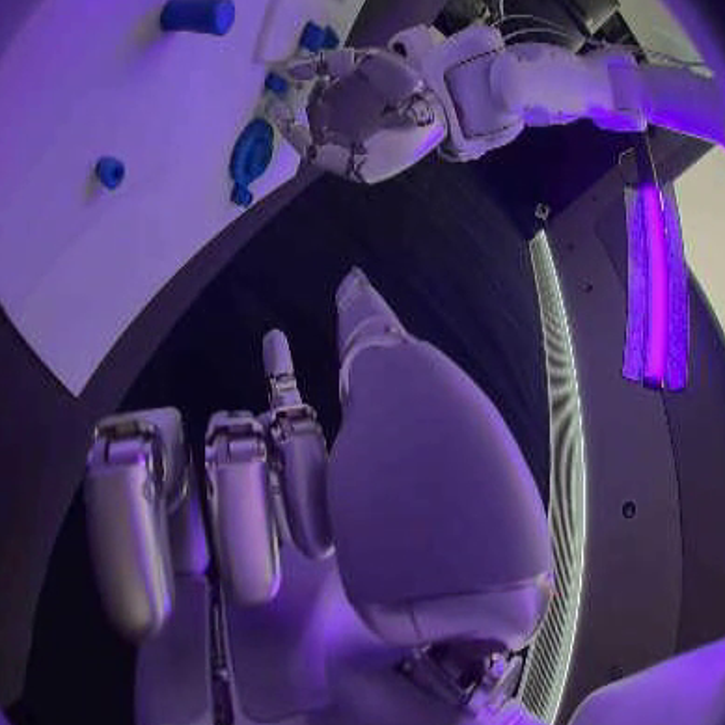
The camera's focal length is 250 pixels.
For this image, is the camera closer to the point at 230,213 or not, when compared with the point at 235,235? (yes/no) yes
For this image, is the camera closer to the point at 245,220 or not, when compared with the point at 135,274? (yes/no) no
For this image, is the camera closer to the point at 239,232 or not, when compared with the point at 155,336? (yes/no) no
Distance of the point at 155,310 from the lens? roughly 219 millimetres
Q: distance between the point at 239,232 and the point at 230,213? roughly 73 millimetres
